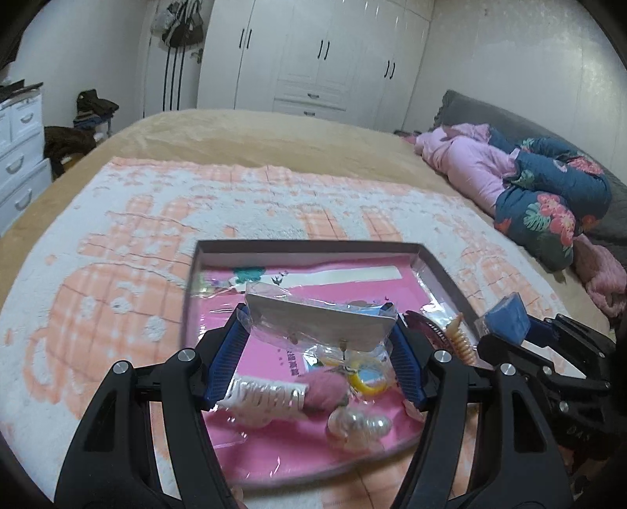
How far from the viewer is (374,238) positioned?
1.229 ft

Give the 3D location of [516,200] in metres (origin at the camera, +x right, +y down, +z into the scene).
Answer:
(0.661, -0.159, 0.566)

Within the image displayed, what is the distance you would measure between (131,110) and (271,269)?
129.22 inches

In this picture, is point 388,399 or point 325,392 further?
point 388,399

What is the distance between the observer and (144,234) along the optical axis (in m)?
0.267

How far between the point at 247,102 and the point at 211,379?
2.585m

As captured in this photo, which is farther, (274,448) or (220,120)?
(220,120)

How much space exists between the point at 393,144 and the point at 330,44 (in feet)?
5.242

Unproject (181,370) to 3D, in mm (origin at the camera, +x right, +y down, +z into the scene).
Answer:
(-44, 40, 64)

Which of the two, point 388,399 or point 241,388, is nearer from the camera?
point 241,388

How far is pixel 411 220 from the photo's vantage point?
0.454m

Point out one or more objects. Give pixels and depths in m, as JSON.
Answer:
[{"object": "pink-lined tray", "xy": [306, 248], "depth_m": 0.280}, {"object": "bag", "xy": [368, 378], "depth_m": 0.192}, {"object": "earring card", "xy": [319, 323], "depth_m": 0.105}, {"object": "pink pompom", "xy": [323, 390], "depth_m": 0.151}, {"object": "white pearl hair clip", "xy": [267, 394], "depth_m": 0.135}, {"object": "blue box", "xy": [506, 317], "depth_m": 0.104}]

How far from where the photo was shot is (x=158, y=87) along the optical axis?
1.983 meters

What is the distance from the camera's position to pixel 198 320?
201mm

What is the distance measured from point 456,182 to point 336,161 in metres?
0.524

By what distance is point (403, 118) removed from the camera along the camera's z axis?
2510mm

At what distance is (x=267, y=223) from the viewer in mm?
347

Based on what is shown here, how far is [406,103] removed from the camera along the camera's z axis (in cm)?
239.1
